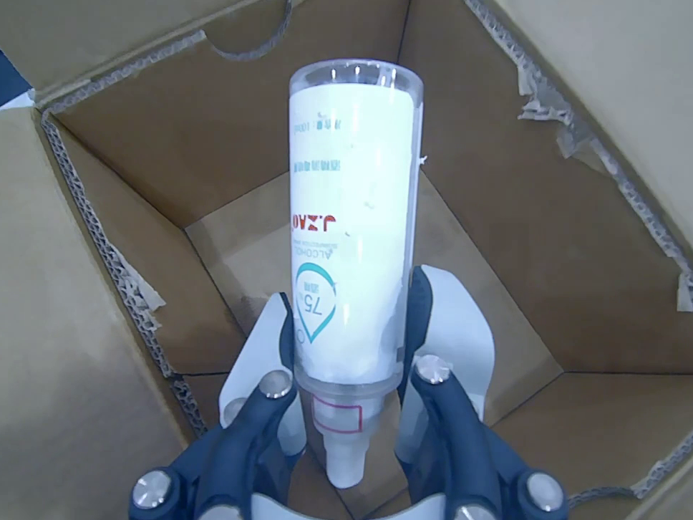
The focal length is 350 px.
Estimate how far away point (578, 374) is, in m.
0.277
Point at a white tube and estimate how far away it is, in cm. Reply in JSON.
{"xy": [354, 113], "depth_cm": 8.6}
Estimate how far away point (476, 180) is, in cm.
26.4
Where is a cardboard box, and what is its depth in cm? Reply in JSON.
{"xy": [627, 137], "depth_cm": 16.6}
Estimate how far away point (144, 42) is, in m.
0.154
